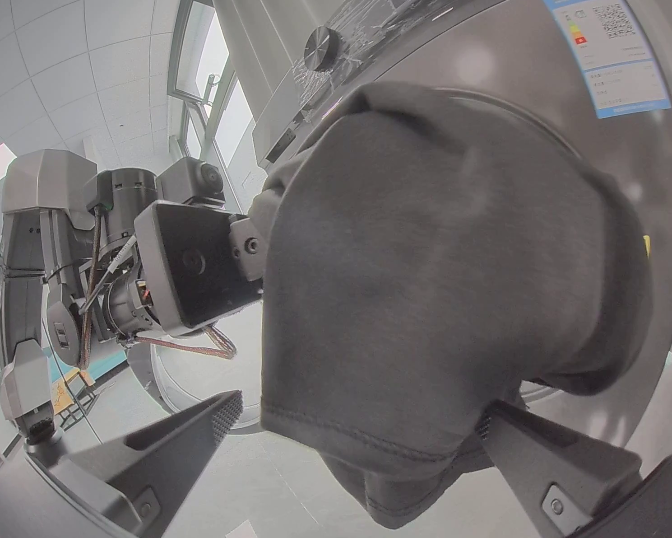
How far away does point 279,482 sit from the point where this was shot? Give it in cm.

~52.0 centimeters.

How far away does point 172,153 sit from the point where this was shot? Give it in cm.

~317.2 centimeters.

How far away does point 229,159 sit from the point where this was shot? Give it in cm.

~227.3 centimeters.

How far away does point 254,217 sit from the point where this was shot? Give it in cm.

~9.7 centimeters.

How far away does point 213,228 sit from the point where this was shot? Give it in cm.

~9.8 centimeters.

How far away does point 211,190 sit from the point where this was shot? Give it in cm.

~12.3 centimeters.

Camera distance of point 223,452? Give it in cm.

~68.5 centimeters.

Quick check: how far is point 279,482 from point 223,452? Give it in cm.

~31.0 centimeters.

